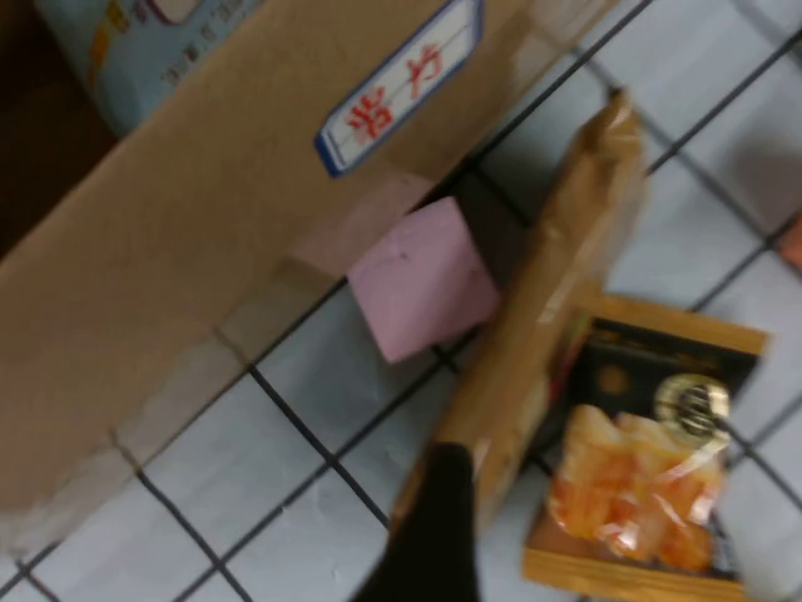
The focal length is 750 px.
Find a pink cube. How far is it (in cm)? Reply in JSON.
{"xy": [421, 285], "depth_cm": 20.6}
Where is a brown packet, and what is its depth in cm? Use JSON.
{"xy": [496, 408], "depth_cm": 16.9}
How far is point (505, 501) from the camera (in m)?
0.233
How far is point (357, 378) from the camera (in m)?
0.241
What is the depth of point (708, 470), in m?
0.208
